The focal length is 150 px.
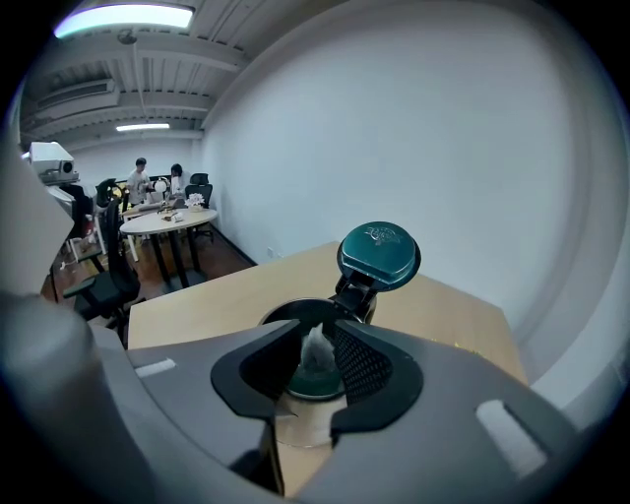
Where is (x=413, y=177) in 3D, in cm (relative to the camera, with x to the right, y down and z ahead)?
(45.9, -34.0, 58.6)

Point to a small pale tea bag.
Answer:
(317,351)

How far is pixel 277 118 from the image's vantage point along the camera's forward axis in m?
1.052

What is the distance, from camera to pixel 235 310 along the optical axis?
34.9 centimetres

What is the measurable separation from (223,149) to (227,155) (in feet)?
0.934

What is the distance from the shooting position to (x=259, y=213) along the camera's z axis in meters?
1.553

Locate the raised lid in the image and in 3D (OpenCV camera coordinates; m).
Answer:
(379, 252), at (0.065, 0.003, 0.146)

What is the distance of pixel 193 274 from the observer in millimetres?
1514

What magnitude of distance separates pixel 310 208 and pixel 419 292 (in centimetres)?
85.2

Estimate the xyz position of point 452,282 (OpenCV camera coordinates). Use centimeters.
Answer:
(65.5, 15.5, 56.0)

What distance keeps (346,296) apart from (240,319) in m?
0.315

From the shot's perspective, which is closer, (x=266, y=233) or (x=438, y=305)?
(x=438, y=305)

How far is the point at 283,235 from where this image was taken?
134.2 centimetres

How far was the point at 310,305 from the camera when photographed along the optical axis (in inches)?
5.31

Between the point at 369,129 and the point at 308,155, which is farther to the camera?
the point at 308,155

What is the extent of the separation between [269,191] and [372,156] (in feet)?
3.292

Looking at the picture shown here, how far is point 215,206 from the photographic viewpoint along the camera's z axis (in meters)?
2.736

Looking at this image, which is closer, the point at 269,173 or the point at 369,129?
the point at 369,129

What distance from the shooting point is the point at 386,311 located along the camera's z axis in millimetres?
407
